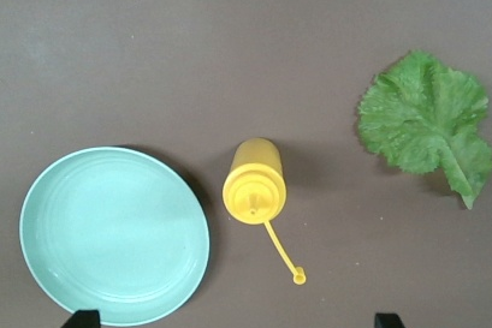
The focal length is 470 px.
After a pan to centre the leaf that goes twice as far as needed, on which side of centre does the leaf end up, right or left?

Left.

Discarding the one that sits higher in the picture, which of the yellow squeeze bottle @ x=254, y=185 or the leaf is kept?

The yellow squeeze bottle.

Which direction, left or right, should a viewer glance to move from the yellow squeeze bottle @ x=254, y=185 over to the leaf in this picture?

Right.

